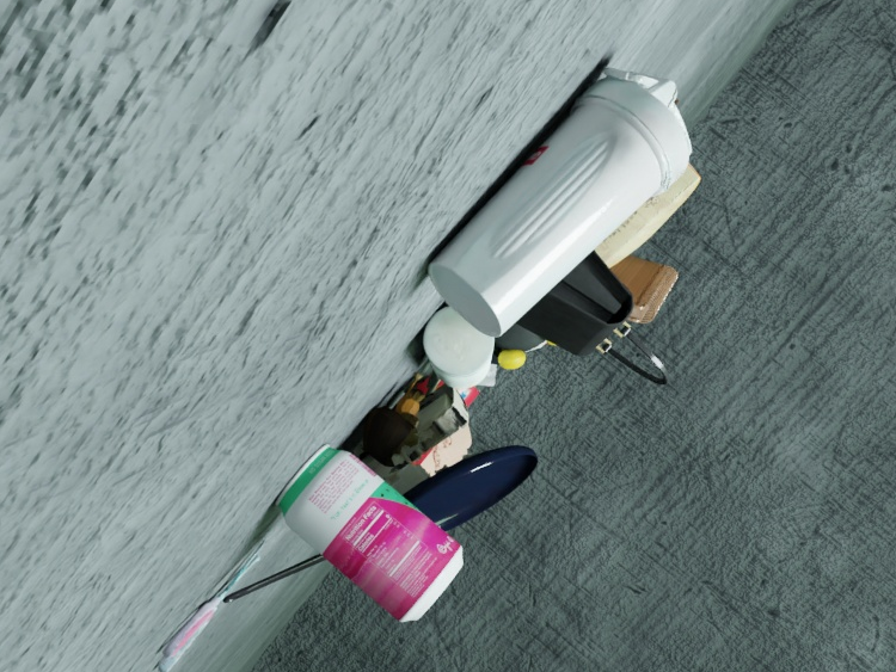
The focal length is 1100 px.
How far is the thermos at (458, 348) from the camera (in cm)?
110.8
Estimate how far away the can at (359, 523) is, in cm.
99.9
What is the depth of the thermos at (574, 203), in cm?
78.9
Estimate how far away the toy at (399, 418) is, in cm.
114.1
